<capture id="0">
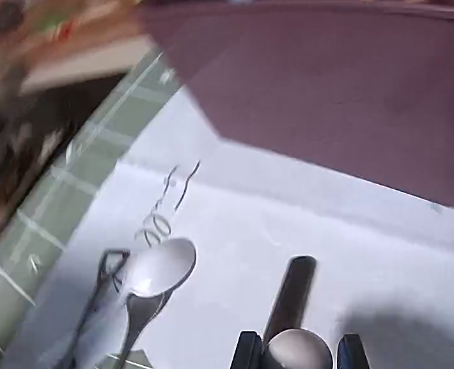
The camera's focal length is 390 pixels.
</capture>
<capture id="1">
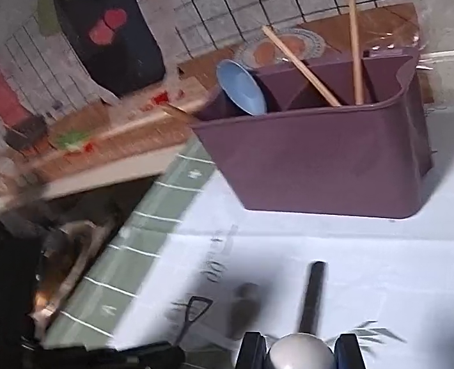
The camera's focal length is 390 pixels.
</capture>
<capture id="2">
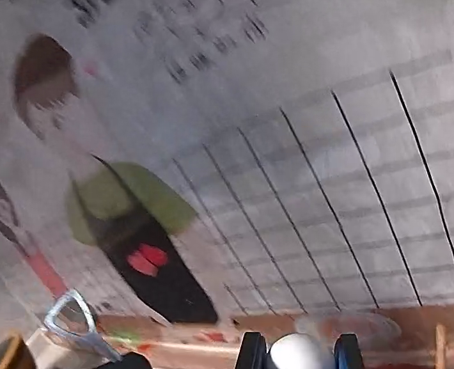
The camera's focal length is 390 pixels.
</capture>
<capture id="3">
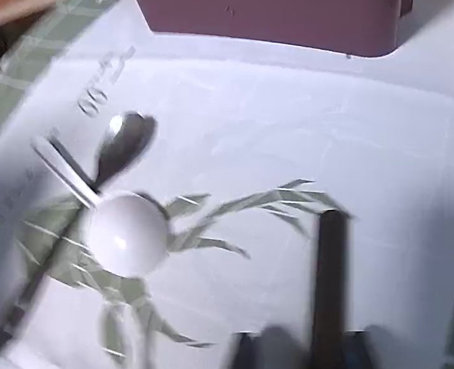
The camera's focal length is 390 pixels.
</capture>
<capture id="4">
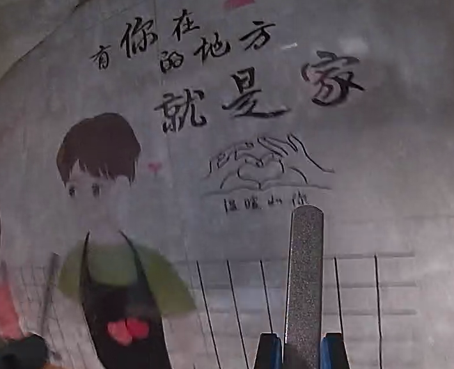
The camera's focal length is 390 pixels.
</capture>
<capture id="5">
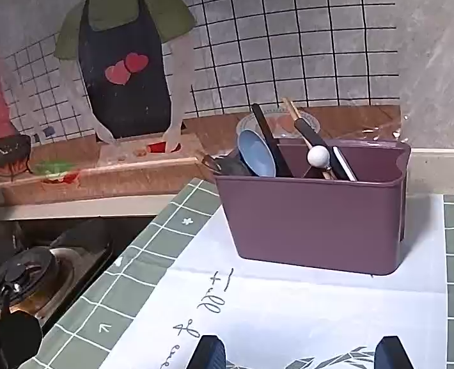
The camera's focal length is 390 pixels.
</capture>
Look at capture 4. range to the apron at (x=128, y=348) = 53.5 cm
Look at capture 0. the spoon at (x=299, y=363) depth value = 10.6 cm
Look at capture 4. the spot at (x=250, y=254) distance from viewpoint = 42.2 cm
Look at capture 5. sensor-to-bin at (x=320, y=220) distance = 36.1 cm
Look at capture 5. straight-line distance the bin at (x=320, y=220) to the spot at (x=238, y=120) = 24.2 cm
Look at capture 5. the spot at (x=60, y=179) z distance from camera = 73.4 cm
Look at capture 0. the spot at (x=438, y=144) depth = 13.8 cm
